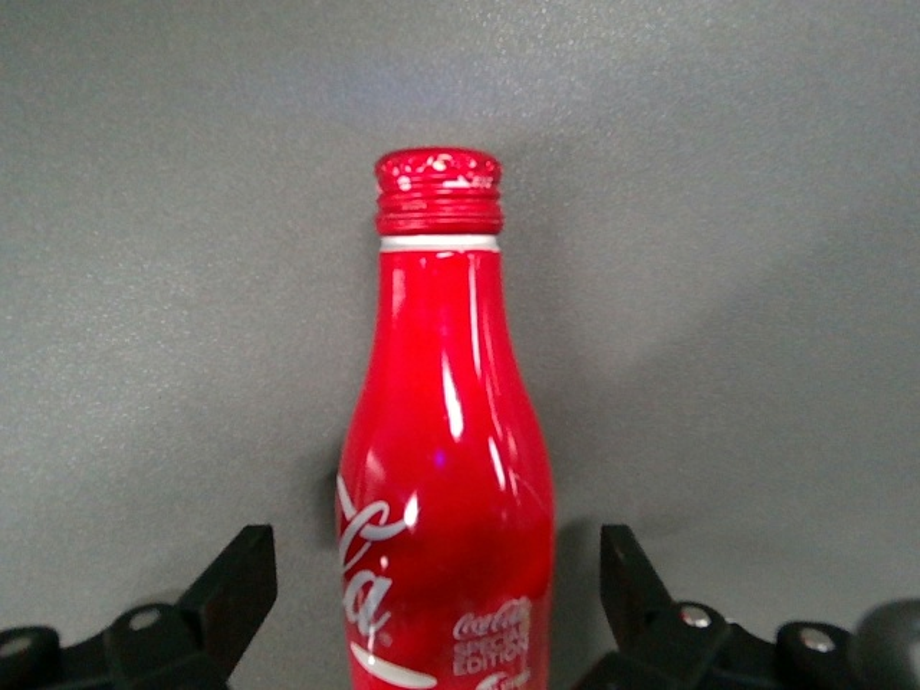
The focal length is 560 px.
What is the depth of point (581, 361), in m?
0.155
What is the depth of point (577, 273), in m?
0.151
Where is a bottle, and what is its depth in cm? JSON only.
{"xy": [446, 485], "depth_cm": 12.1}
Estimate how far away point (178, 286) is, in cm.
14.9
